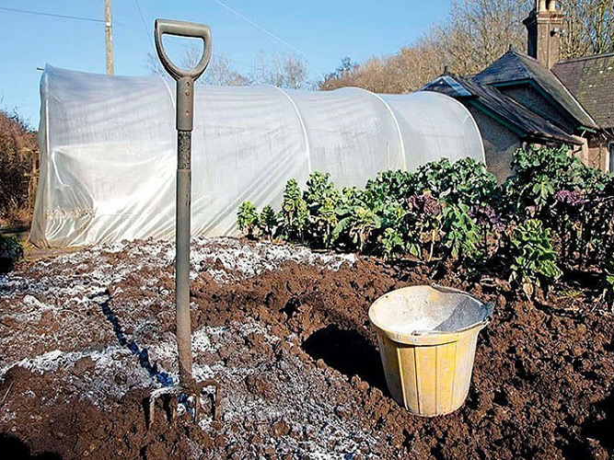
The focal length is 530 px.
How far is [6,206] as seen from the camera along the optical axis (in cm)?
1116

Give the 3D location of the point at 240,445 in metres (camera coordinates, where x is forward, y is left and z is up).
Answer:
(2.51, 0.32, -1.03)

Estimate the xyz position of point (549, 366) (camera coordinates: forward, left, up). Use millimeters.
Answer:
(3188, -1466, -828)

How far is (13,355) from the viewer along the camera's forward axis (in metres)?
3.46

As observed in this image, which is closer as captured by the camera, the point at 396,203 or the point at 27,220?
the point at 396,203

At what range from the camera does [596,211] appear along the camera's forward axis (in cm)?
502

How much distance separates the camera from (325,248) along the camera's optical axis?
22.4 feet

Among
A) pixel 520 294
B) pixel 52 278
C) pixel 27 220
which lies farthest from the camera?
pixel 27 220

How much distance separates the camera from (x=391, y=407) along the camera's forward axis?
9.30ft

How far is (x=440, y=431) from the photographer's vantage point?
2.64 metres

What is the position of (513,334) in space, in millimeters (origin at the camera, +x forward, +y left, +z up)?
(3624, -1419, -719)

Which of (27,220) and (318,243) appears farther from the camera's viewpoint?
(27,220)

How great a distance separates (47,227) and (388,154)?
628cm

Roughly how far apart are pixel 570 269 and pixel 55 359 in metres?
4.70

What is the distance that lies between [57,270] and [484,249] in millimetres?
4537

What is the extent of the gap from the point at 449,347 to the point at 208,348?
1695 mm

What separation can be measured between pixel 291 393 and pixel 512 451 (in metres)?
1.19

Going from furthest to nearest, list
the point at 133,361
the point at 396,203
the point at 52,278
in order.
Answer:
the point at 396,203
the point at 52,278
the point at 133,361

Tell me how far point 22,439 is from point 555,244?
4.80 meters

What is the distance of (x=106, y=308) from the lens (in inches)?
173

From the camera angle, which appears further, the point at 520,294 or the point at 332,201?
the point at 332,201

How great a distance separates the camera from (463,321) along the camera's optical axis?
3040 millimetres

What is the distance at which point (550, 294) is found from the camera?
4.47 meters
